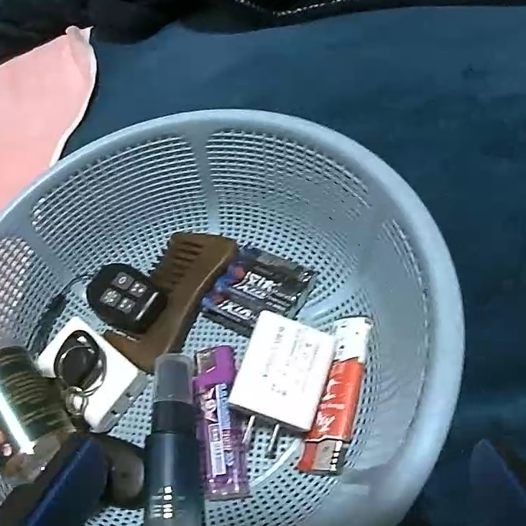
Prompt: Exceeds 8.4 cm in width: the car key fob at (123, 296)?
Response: no

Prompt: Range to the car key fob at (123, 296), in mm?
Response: 242 mm

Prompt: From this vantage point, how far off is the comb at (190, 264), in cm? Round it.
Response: 26 cm

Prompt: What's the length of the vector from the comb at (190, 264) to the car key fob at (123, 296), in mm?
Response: 44 mm

